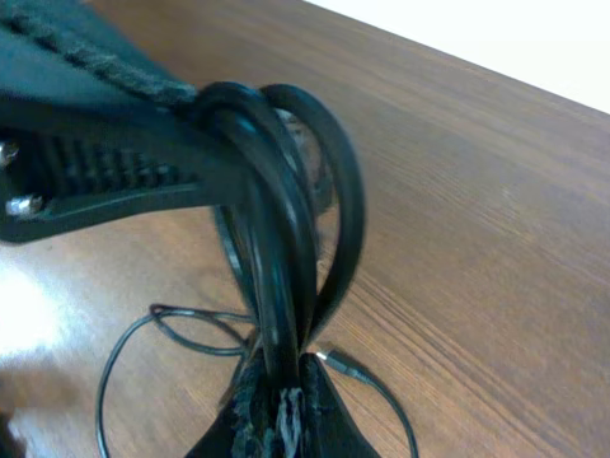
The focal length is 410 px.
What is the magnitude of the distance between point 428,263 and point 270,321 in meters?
0.384

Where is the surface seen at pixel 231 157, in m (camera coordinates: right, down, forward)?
(-0.019, -0.019, 0.106)

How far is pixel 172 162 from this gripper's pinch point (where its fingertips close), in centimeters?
6.1

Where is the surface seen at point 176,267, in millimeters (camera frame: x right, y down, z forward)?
(-149, 45, 471)

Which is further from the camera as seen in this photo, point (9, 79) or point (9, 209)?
point (9, 209)

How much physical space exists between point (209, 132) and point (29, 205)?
0.054 metres

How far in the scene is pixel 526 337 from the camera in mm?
392

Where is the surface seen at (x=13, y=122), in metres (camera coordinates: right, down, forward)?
(-0.063, -0.023, 0.086)

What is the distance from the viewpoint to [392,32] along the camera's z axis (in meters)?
0.688

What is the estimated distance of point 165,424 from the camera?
378mm

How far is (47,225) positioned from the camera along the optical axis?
0.116 m

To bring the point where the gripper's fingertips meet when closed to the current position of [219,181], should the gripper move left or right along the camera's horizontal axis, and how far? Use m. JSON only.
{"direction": "left", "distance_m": 0.020}

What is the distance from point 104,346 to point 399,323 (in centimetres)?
30.6

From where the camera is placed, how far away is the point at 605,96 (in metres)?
0.531

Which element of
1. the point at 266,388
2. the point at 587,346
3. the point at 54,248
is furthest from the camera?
the point at 54,248

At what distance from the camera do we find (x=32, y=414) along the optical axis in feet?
1.296

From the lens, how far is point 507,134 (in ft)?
1.761

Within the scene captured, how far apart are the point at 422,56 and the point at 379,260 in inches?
14.66

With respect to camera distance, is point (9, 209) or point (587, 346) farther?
point (587, 346)

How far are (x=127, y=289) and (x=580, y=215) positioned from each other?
1.674 feet

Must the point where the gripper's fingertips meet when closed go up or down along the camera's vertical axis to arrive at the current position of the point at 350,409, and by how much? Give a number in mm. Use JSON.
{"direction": "down", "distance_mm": 127}

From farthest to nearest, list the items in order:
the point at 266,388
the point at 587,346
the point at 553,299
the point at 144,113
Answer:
the point at 553,299 → the point at 587,346 → the point at 144,113 → the point at 266,388

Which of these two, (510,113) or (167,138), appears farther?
(510,113)

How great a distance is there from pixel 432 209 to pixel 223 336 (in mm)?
275

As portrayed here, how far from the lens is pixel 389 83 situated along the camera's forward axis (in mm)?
615

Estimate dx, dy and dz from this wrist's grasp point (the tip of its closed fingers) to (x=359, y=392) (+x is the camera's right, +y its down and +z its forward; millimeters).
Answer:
(52, 115, 284)

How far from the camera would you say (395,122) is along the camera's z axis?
0.568 metres
